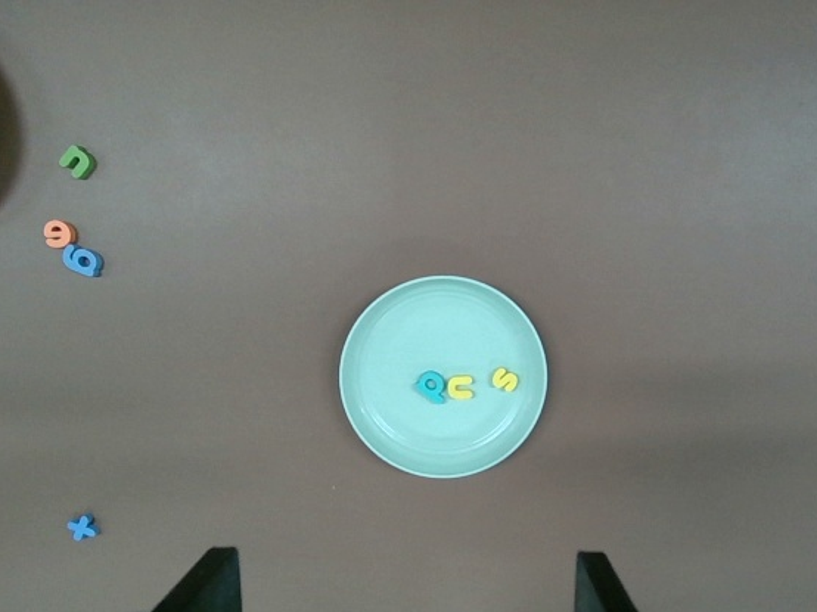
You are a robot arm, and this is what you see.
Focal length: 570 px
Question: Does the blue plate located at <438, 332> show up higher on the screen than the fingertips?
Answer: Yes

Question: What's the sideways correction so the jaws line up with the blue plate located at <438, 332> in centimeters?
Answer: Right 0.3 cm

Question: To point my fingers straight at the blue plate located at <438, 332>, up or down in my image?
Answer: Up

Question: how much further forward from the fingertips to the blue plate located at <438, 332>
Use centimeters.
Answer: 40.0 cm

